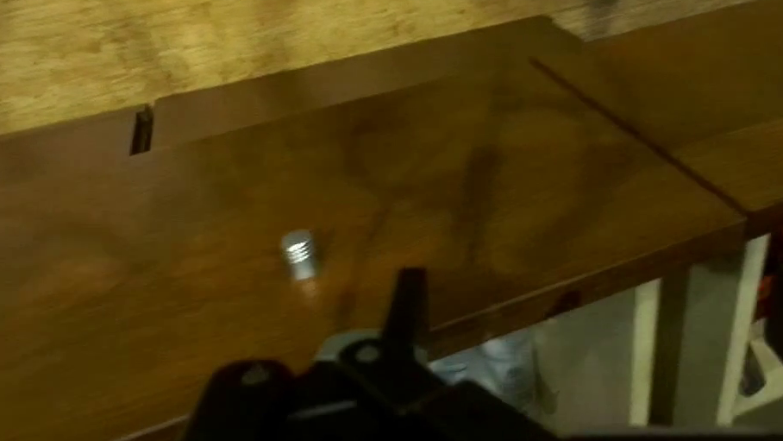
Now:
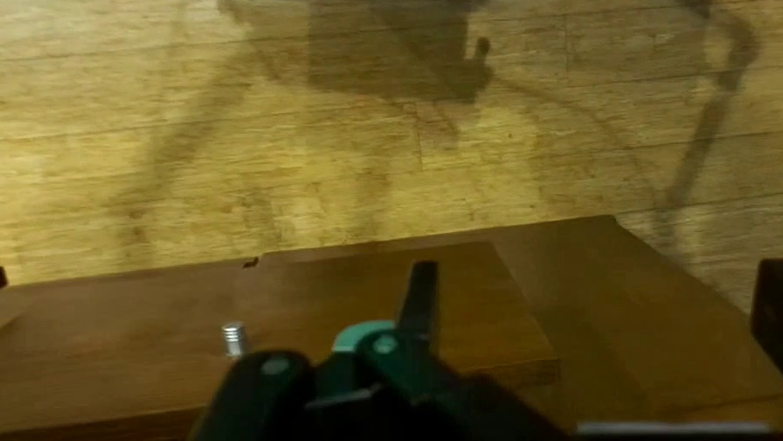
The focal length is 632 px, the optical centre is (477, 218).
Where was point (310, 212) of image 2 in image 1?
[202, 42]
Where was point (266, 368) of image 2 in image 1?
on the gripper
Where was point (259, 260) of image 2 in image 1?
[152, 110]
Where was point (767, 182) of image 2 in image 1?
out of view
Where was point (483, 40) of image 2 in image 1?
out of view
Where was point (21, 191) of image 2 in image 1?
out of view
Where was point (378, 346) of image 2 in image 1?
on the gripper
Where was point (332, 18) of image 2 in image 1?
out of view
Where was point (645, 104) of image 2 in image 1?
out of view
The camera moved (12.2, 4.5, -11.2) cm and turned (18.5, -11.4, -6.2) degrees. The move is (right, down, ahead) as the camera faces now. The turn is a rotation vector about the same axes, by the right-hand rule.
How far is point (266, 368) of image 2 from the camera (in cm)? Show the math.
In image 1: it moves with the camera, so can't triangulate
Estimated depth ≈ 10.8 cm
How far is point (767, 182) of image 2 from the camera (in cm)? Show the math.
In image 1: out of view, so can't triangulate
Estimated depth ≈ 144.1 cm
